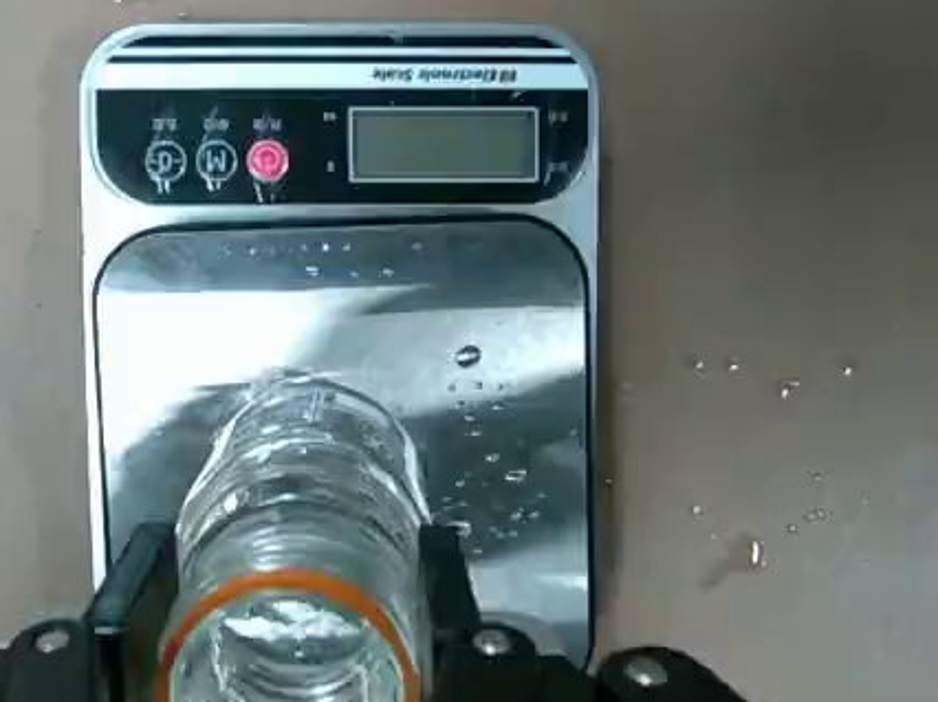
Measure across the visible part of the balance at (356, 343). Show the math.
Physical size ≈ 13.9 cm
Endpoints: (86, 343), (595, 343)
Size in the image = 595 - 86 = 509 px
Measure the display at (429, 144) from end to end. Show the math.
Physical size ≈ 5.3 cm
Endpoints: (351, 144), (536, 144)
Size in the image = 536 - 351 = 185 px
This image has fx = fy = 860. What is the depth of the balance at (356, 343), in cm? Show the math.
Distance = focal length · physical size / size in the image = 860 · 13.9 / 509 = 23.5 cm
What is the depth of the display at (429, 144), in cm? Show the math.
Distance = focal length · physical size / size in the image = 860 · 5.3 / 185 = 24.6 cm
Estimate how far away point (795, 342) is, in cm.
27.3
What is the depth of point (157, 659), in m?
0.131
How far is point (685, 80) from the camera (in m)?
0.267
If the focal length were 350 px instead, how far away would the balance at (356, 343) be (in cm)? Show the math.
Distance = focal length · physical size / size in the image = 350 · 13.9 / 509 = 9.6 cm
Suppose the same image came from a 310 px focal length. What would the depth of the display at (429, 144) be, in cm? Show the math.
Distance = focal length · physical size / size in the image = 310 · 5.3 / 185 = 8.9 cm
